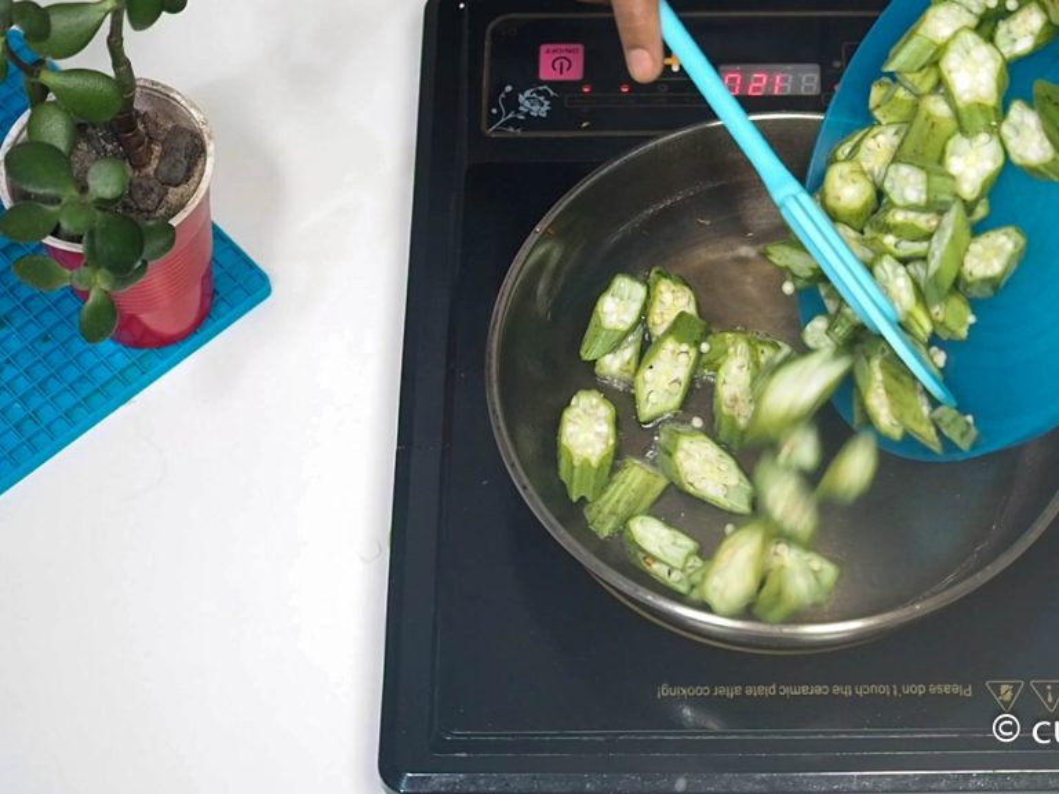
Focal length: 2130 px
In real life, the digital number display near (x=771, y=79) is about 3.7 centimetres long.
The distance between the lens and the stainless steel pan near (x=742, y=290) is 80.2 centimetres.
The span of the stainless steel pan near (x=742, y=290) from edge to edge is 21.8 centimetres.
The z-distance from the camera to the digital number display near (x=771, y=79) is 81.5 centimetres.
